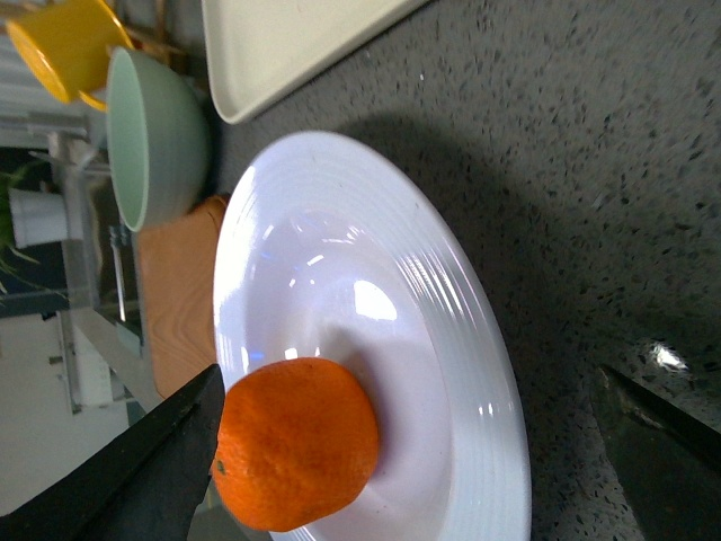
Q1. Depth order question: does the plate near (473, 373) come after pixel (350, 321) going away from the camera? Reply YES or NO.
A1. NO.

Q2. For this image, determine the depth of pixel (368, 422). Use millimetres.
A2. Roughly 197 mm from the viewpoint.

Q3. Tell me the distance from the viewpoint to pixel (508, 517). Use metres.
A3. 0.118 m from the camera.

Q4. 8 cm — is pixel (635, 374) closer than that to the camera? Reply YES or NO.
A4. NO.

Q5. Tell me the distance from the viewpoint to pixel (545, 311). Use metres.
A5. That's 0.139 m.

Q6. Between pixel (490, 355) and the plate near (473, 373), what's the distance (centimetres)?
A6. I'd say 0.9 cm.

